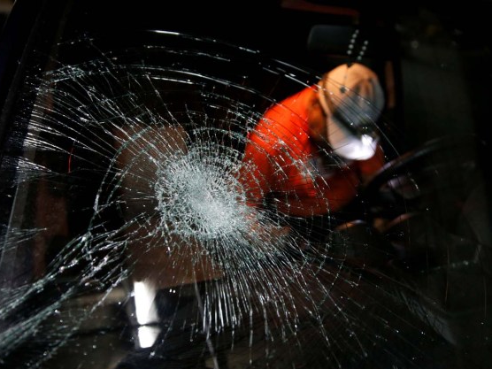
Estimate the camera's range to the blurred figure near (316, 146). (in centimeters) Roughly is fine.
176 cm

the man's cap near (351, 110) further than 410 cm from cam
no

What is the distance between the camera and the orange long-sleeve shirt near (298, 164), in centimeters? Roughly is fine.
174 cm

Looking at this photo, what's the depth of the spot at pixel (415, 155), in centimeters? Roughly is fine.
199 cm

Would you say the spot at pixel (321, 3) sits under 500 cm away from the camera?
yes

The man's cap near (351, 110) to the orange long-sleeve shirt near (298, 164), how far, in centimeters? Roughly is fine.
24 cm

